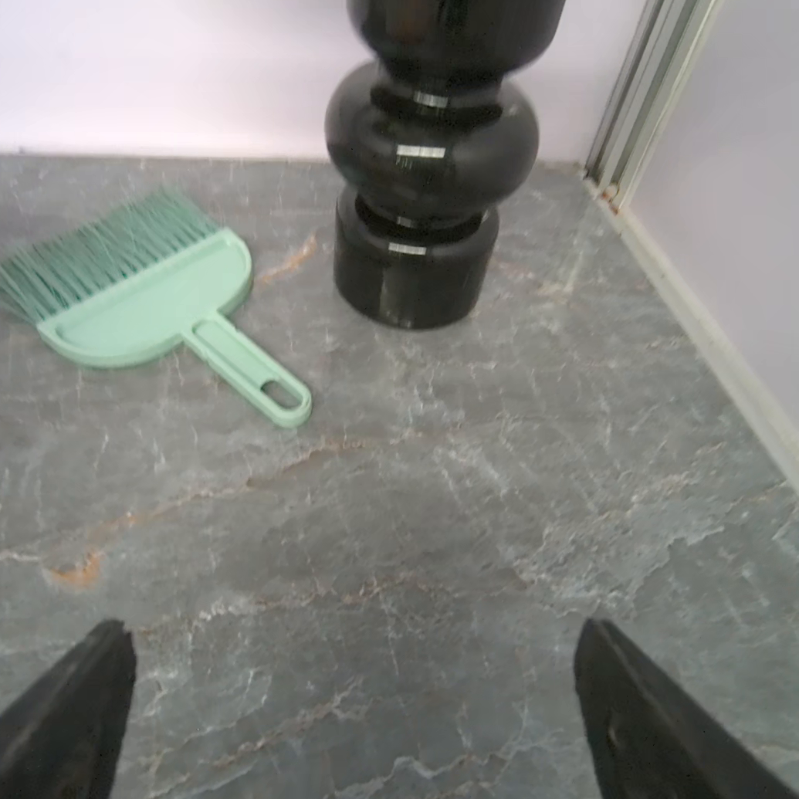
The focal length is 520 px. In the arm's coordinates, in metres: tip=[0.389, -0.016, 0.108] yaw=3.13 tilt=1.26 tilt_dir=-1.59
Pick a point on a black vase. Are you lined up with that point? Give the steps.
Black vase: at (424, 151)
Spot straight below the gripper: (343, 766)
Error right in the picture ≈ 0.029 m
Error up in the picture ≈ 0.181 m
Picture right, in the arm's axes = (cos(yaw), sin(yaw)) = (cos(3.13), sin(3.13)) = (-1.000, 0.012)
Picture up, in the arm's axes = (-sin(yaw), cos(yaw)) = (-0.012, -1.000)
Move = error right * picture right + error up * picture up = 0.029 * (-1.000, 0.012) + 0.181 * (-0.012, -1.000) = (-0.031, -0.181) m
Target = tip + move = (0.389, -0.016) + (-0.031, -0.181) = (0.358, -0.197) m
Length of the move = sqrt((-0.031)^2 + (-0.181)^2) = 0.184 m
Lined up (within 0.02 m)? 0.184 >= 0.02, so no
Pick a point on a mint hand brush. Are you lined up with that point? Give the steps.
Mint hand brush: at (152, 303)
Spot straight below the gripper: (343, 766)
Error right in the picture ≈ -0.109 m
Error up in the picture ≈ 0.191 m
Picture right, in the arm's axes = (cos(yaw), sin(yaw)) = (cos(3.13), sin(3.13)) = (-1.000, 0.012)
Picture up, in the arm's axes = (-sin(yaw), cos(yaw)) = (-0.012, -1.000)
Move = error right * picture right + error up * picture up = -0.109 * (-1.000, 0.012) + 0.191 * (-0.012, -1.000) = (0.107, -0.192) m
Target = tip + move = (0.389, -0.016) + (0.107, -0.192) = (0.496, -0.208) m
Length of the move = sqrt(0.107^2 + (-0.192)^2) = 0.220 m
Lined up (within 0.02 m)? 0.220 >= 0.02, so no
